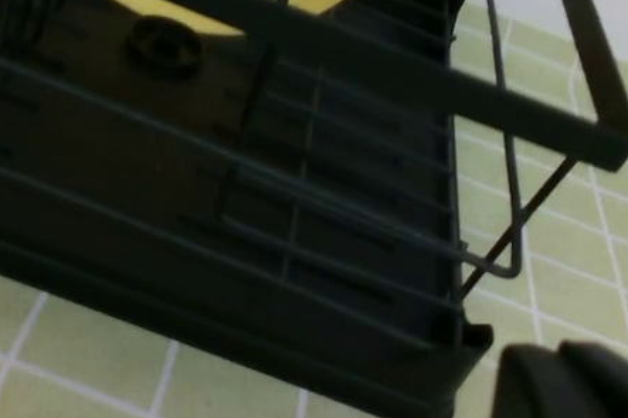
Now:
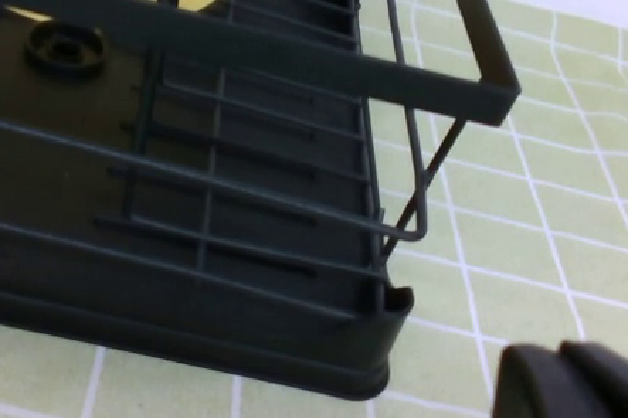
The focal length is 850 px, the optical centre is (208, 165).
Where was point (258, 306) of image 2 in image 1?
[336, 324]
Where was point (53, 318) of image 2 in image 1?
[133, 306]
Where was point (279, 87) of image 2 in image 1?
[369, 109]
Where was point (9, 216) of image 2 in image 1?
[100, 201]
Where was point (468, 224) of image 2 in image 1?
[543, 271]
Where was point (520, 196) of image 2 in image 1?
[598, 250]
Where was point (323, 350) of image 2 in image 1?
[395, 377]
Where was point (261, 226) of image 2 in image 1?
[341, 244]
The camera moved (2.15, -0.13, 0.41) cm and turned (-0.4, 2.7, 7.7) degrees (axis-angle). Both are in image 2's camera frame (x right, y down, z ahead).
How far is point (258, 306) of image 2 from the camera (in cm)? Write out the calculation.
In image 1: (336, 324)
Lens distortion: small
With the camera's turn undone = (336, 324) rotated by (0.4, -2.7, -7.7) degrees = (315, 301)
Parallax in x = 315 - 258 = 57 px
Pixels from centre = 315 - 208 = 107 px
Depth = (focal length * move right - pixels from centre * move ahead) / parallax = (850 * 2.15 - 107 * 0.41) / 57 = (1827.5 - 43.87) / 57 = 1783.63 / 57 = 31.3 cm
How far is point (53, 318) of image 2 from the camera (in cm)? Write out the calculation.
In image 1: (133, 306)
Lens distortion: small
With the camera's turn undone = (133, 306) rotated by (0.4, -2.7, -7.7) degrees = (112, 312)
Parallax in x = 112 - 53 = 59 px
Pixels from centre = 112 - 208 = -96 px
Depth = (focal length * move right - pixels from centre * move ahead) / parallax = (850 * 2.15 - (-96) * 0.41) / 59 = (1827.5 - (-39.36)) / 59 = 1866.86 / 59 = 31.6 cm
